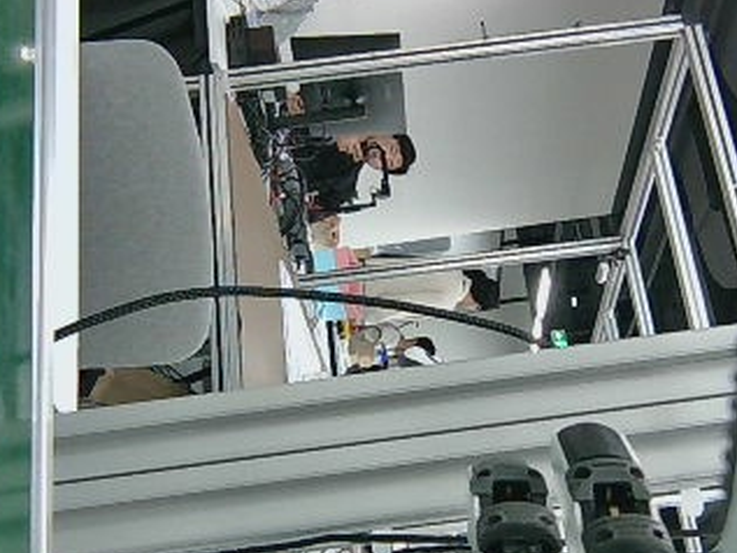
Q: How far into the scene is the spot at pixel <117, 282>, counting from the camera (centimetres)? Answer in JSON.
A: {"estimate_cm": 147.8}
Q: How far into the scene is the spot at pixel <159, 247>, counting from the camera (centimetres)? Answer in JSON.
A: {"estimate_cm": 149.2}
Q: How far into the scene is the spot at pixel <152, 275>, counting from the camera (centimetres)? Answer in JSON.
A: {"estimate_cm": 149.3}
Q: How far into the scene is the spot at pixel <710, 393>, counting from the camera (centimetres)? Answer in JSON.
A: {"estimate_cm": 44.3}
